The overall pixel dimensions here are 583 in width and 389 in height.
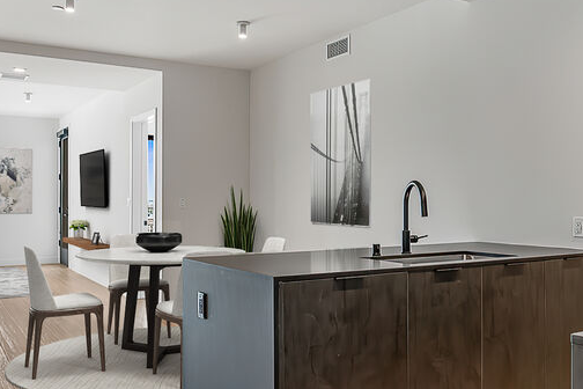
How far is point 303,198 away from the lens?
654 cm

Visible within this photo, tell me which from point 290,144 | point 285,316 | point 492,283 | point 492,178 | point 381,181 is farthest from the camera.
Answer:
point 290,144

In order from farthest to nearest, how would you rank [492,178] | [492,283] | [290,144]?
[290,144]
[492,178]
[492,283]

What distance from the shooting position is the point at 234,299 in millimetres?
2687

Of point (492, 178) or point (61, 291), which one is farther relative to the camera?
point (61, 291)

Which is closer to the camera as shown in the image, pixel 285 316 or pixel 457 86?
pixel 285 316

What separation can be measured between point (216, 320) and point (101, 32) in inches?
161

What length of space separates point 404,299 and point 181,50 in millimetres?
4675

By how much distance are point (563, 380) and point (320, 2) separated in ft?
10.7

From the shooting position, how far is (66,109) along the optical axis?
1121 cm

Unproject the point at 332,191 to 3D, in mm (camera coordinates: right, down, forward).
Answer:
(395, -25, 6022)

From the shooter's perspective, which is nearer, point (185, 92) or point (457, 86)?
point (457, 86)

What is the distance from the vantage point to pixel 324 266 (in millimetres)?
2735

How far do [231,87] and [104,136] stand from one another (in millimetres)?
2867

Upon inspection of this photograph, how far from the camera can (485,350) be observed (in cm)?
302

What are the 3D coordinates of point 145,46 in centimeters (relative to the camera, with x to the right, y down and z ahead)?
(-144, -147, 659)

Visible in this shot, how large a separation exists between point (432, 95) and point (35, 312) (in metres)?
3.15

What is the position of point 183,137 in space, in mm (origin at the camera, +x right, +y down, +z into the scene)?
(-1174, -628, 7237)

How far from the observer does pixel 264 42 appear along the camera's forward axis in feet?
20.7

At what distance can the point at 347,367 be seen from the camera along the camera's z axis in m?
2.59

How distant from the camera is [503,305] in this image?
309 cm

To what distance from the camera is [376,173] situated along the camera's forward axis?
543 cm

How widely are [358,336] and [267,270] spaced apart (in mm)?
456
